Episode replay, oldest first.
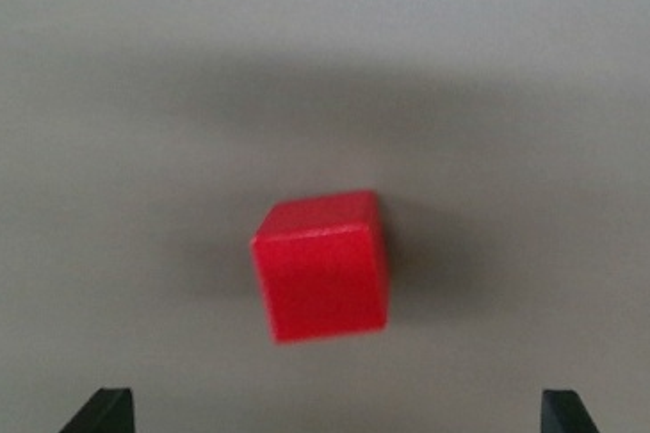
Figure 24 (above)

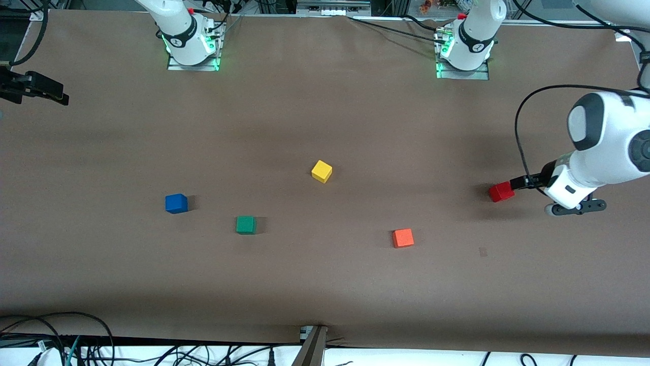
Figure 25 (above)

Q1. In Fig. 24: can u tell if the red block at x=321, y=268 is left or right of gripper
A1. left

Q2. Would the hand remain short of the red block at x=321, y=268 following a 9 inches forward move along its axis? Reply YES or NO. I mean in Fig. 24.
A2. NO

